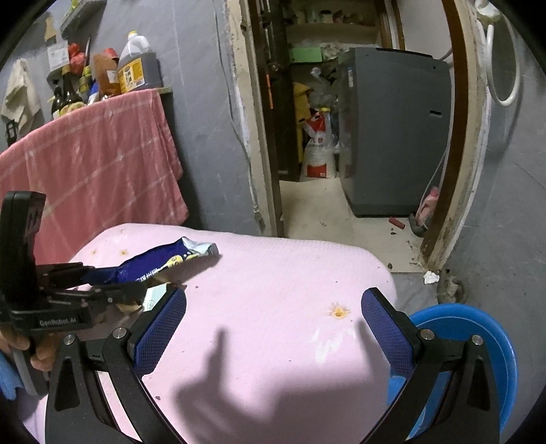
Query: What's the depth of the surface at (327, 223) in this frame? Answer in inches. No need to be exact. Reply in plain English.
Result: I'd estimate 42 inches.
Query: Need the farther of the surface at (354, 70) and the surface at (357, 190) from the camera. Reply in plain English.
Result: That's the surface at (357, 190).
Query: Give me the depth of the surface at (357, 164). Answer in inches. No need to be exact. Reply in plain English.
Result: Somewhere near 35 inches.
Query: Which one is deeper in the image, the surface at (307, 286) or the surface at (103, 132)? Reply in plain English.
Result: The farther one is the surface at (103, 132).
Query: distance the surface at (327, 223) and the surface at (103, 132)
Answer in inches. No need to be exact. Reply in plain English.
Result: Approximately 40 inches.
Query: Compute the norm of the vector from the surface at (357, 164) to the surface at (354, 70). Answer in inches. No need to be exact. Reply in plain English.
Result: About 17 inches.
